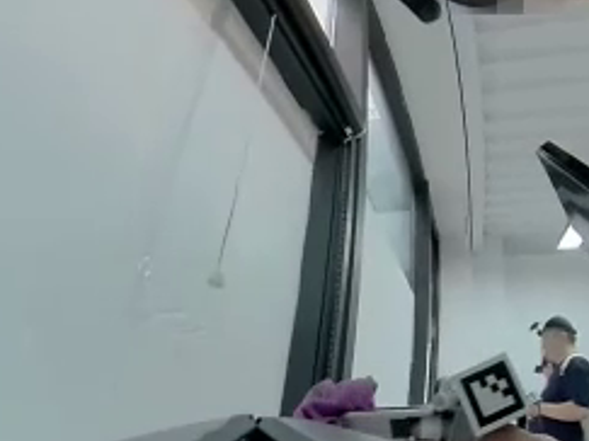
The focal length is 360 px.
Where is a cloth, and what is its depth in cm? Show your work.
Location: (333, 403)
Opposite edges: (301, 401), (374, 401)
Apparent size = 374 - 301 = 73 px
Actual size ≈ 8.4 cm
Depth = focal length * actual size / apparent size = 360 * 8.4 / 73 = 41.4 cm
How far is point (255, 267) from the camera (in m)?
0.60
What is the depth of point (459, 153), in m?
1.88
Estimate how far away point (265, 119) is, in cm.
62.9
